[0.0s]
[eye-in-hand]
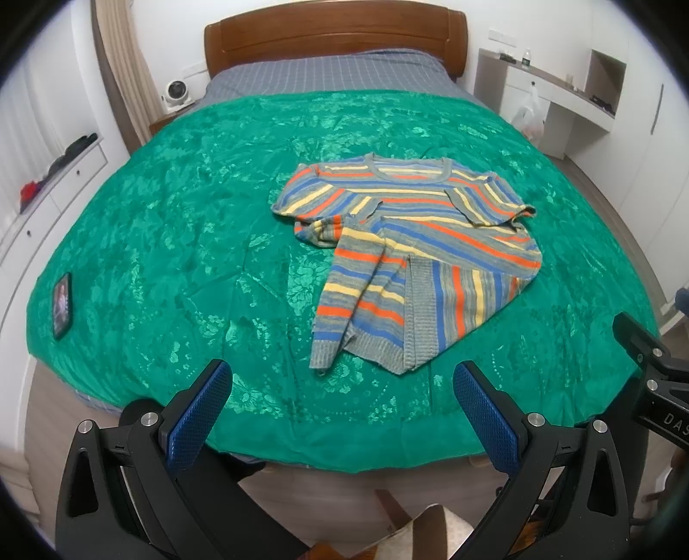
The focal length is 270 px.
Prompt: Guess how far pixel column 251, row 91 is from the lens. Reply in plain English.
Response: About 1079 mm from the camera.

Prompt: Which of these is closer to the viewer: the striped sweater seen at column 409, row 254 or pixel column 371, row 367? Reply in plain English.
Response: Pixel column 371, row 367, I think.

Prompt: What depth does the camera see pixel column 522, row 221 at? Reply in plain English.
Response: Around 399 mm.

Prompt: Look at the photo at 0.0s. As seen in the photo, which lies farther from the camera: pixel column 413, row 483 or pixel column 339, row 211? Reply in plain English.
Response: Pixel column 413, row 483 is more distant.

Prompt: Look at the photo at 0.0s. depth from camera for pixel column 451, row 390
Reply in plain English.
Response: It's 253 mm away.

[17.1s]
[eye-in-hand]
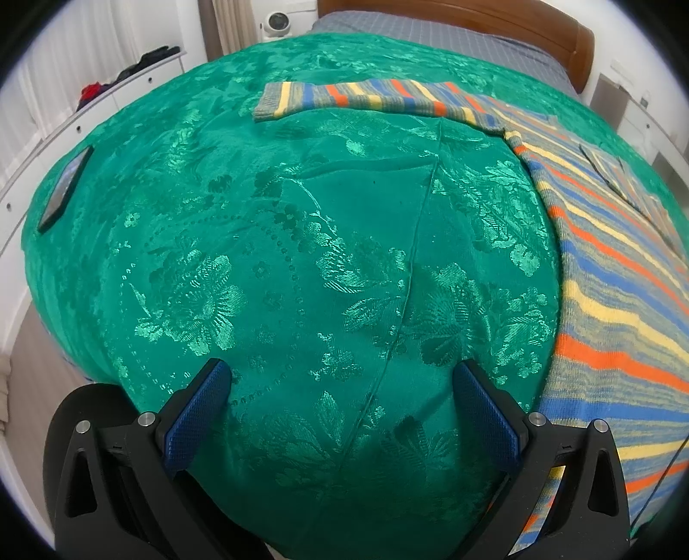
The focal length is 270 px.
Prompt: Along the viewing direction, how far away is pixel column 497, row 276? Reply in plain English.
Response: Looks like 106 mm.

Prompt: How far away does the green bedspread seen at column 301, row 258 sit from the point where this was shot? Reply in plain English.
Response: 110 mm, roughly.

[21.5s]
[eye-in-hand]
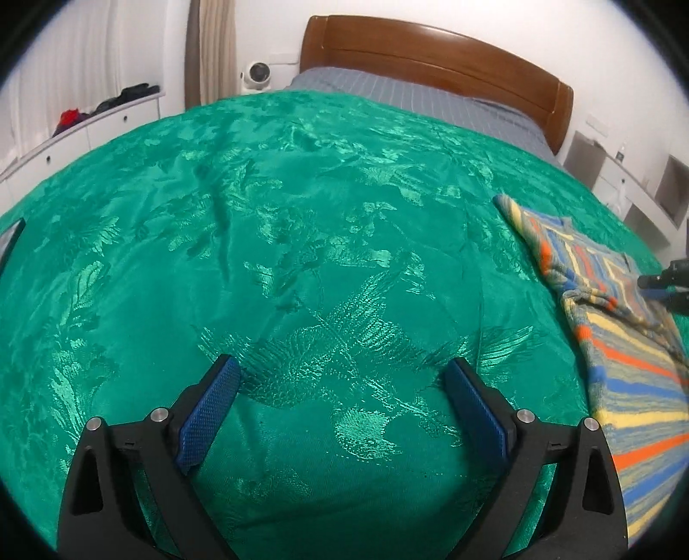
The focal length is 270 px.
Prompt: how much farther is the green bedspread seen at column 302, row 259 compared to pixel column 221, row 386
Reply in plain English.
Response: It's 63 mm deeper.

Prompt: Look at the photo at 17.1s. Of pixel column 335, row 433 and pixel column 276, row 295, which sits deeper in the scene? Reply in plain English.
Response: I think pixel column 276, row 295.

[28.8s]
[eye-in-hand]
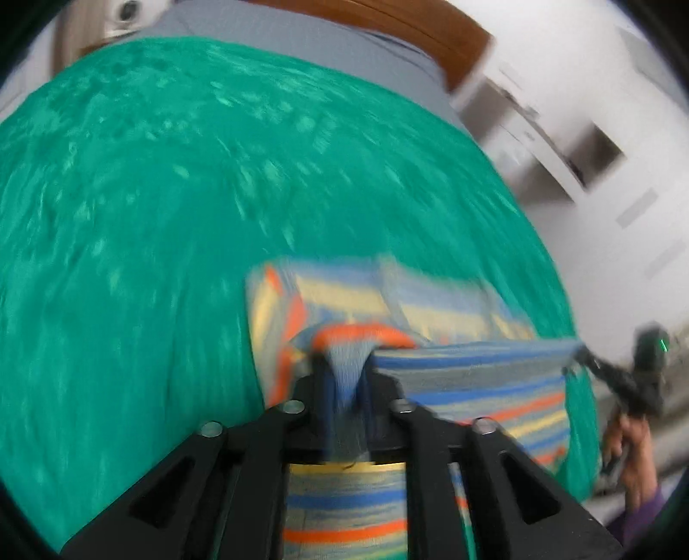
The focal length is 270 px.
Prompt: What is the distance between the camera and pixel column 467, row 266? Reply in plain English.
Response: Somewhere near 346 mm.

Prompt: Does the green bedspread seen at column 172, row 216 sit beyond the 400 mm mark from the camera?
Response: no

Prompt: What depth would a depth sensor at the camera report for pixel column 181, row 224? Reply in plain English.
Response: That's 199 mm.

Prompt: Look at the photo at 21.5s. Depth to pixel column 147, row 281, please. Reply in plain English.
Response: It's about 117 mm away.

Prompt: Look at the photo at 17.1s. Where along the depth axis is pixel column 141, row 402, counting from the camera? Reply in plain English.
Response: About 85 mm from the camera.

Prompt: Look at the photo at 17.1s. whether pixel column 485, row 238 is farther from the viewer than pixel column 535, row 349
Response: yes

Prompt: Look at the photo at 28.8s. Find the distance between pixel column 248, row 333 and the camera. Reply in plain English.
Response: Pixel column 248, row 333 sits about 185 mm away.

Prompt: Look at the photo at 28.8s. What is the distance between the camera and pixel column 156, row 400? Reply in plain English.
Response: 133 mm from the camera.

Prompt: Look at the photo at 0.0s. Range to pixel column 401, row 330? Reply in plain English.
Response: 283 mm or so.

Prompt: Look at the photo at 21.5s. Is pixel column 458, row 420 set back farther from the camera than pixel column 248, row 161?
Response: no

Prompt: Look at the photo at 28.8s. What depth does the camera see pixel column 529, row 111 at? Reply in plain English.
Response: Depth: 1077 mm.

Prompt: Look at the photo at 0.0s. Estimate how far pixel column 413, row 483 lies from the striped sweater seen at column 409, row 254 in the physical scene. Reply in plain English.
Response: Just about 664 mm.

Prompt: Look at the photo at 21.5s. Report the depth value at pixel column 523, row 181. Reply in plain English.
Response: I'd say 378 mm.

